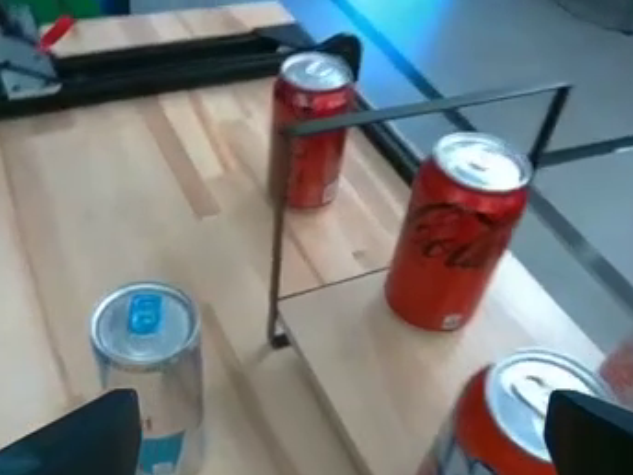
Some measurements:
### In the camera image, with column numbers increasing rightward, does the orange Fanta can at pixel (517,464) have a larger or smaller column number than the gripper?
Larger.

### With y measured downward from the top of the image, whose center has the higher y number, the red Coca-Cola can at pixel (453,234) or the orange Fanta can at pixel (517,464)?
The orange Fanta can.

### In a vertically flipped version of this photo, is the red Coca-Cola can at pixel (453,234) on the right or left?
Right.

### Moving straight at a fixed speed, which of the red Coca-Cola can at pixel (453,234) or the orange Fanta can at pixel (517,464) would take the camera fewer seconds to touch?
The orange Fanta can.

### If a banner gradually covered the image from the bottom up, which of the orange Fanta can at pixel (517,464) or the red Coca-Cola can at pixel (453,234) would be hidden first?
The orange Fanta can.

